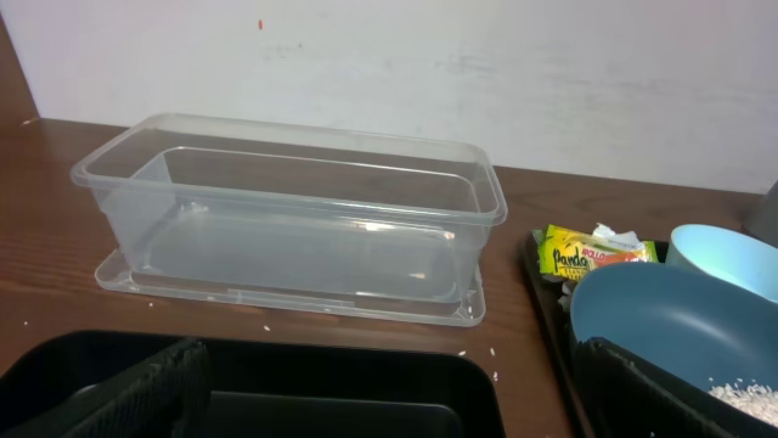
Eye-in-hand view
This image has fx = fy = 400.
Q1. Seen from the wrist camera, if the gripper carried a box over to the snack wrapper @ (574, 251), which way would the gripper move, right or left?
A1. Right

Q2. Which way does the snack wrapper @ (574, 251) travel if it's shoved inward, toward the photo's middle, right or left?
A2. Left

